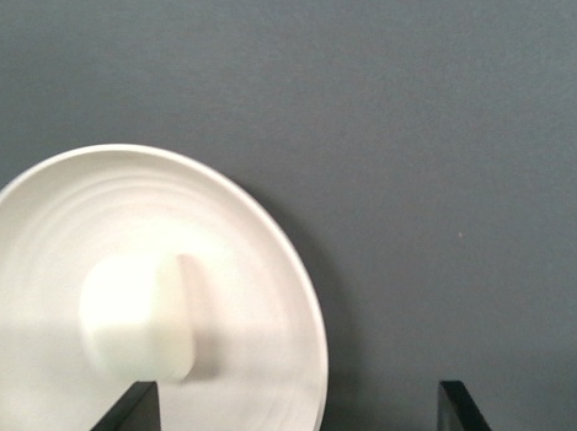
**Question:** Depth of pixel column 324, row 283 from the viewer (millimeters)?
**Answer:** 222 mm

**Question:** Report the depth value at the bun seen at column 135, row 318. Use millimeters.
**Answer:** 206 mm

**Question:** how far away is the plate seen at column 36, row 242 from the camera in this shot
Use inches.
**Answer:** 9.6 in

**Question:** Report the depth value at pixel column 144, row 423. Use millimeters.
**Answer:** 142 mm

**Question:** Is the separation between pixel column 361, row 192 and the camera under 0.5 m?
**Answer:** yes

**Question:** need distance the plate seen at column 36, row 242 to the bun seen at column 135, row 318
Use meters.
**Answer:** 0.077 m

